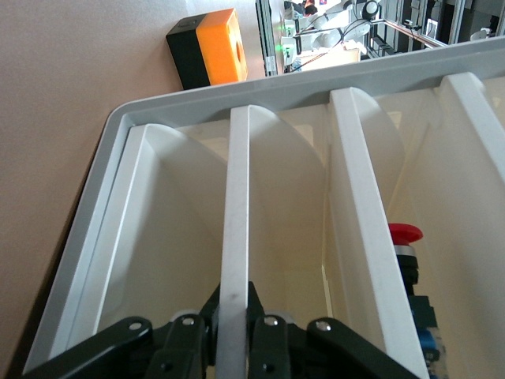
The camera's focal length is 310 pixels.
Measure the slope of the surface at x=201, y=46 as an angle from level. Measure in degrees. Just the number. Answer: 88
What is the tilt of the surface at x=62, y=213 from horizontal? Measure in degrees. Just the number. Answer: 0
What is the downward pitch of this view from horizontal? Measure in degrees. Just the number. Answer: 10
